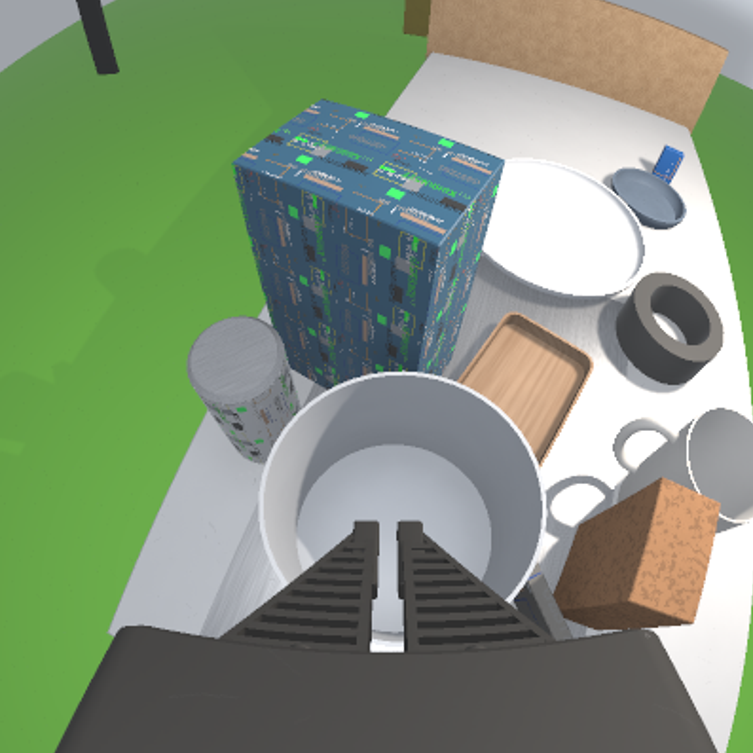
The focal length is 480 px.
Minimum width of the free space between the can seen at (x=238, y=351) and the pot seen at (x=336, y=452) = 26 mm
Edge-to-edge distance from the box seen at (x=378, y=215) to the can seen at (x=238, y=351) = 26 mm
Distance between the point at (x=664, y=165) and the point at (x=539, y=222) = 274 mm
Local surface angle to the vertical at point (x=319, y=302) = 0°
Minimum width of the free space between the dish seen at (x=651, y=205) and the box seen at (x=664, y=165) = 26 mm
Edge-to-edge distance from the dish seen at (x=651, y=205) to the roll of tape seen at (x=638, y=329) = 129 mm
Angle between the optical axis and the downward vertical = 29°
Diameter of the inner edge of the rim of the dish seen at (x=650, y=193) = 110 mm
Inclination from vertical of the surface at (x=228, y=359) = 90°
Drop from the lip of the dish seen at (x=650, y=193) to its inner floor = 18 mm
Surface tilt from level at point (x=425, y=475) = 0°
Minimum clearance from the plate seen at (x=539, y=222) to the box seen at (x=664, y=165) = 142 mm
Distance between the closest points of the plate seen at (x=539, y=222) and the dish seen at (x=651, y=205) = 8 mm
